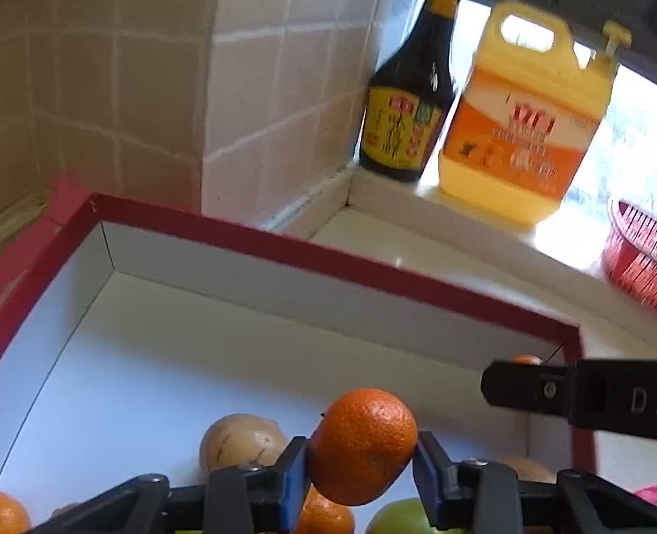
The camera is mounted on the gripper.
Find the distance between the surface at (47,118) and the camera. 305 millimeters from the camera.
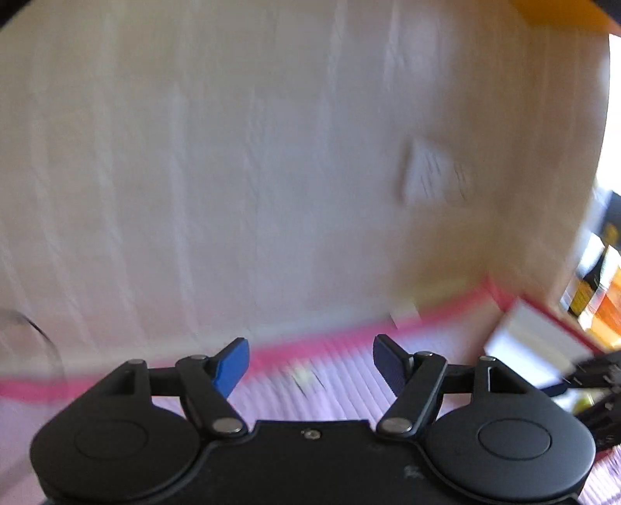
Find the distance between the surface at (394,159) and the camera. 346 millimeters from the camera.
